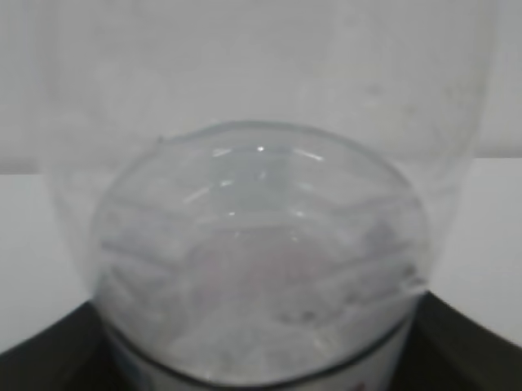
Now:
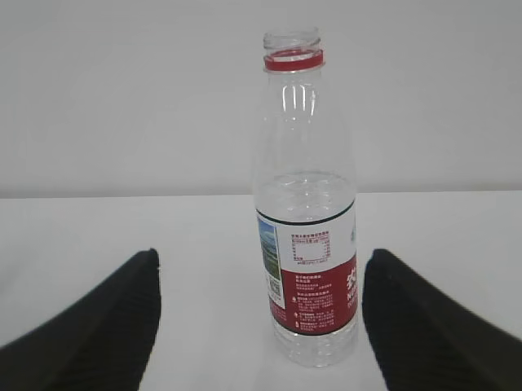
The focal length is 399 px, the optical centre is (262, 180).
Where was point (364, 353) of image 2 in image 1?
out of view
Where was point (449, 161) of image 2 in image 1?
[435, 112]
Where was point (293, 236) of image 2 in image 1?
out of view
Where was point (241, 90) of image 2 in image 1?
out of view
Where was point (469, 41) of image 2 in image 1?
out of view
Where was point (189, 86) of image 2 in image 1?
out of view
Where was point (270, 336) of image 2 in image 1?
out of view
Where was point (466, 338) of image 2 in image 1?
on the gripper
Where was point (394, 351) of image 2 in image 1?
on the gripper
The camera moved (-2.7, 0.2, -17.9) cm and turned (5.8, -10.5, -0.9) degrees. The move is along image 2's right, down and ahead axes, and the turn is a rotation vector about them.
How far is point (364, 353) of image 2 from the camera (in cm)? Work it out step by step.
Same point in image 1: out of view, so can't triangulate
Estimated depth ~ 27.7 cm
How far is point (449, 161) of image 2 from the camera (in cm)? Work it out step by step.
Same point in image 1: (435, 112)
Lens distortion: small
With the camera's turn undone = (435, 112) rotated by (-5.8, 10.5, 0.9) degrees = (528, 152)
Disparity in x = 528 - 449 = 79 px
Pixels from centre = 528 - 262 = 266 px
Depth = (focal length * move right - pixels from centre * move ahead) / disparity = (399 * (-2.7) - 266 * (-17.9)) / 79 = (-1077.3 - (-4761.4)) / 79 = 3684.1 / 79 = 46.6 cm
